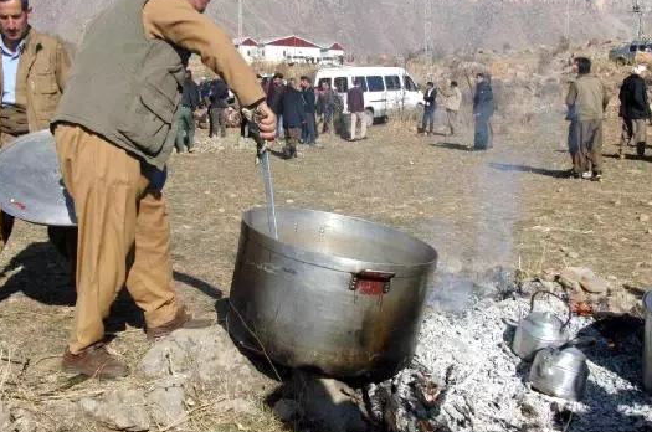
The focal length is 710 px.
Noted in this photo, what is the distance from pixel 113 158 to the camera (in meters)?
3.02

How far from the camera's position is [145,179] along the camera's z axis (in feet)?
10.6

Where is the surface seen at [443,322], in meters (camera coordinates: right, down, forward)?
(0.70, 0.63, 4.27)

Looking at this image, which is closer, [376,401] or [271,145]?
[376,401]

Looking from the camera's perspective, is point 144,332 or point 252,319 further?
point 144,332

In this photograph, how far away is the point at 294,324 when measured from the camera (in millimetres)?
3022

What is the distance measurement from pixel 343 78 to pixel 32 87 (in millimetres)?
17873

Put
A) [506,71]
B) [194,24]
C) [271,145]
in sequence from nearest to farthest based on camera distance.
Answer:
[194,24] < [271,145] < [506,71]

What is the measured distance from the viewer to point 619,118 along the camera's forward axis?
19983 millimetres

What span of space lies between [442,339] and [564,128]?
17.2 m

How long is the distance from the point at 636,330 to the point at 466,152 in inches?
443

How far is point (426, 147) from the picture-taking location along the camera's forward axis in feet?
53.2

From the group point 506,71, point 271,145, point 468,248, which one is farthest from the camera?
point 506,71

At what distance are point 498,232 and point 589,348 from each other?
3.13m

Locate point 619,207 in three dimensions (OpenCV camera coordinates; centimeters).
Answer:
(357, -10, 877)

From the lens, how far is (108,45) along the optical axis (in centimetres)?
304

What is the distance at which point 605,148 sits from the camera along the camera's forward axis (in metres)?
15.1

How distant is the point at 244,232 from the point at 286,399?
2.58ft

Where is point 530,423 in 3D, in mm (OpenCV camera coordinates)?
(983, 998, 3431)

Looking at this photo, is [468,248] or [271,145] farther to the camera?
[271,145]

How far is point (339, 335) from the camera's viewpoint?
301 cm

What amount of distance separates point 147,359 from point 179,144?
1055cm

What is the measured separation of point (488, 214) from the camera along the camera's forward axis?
834cm
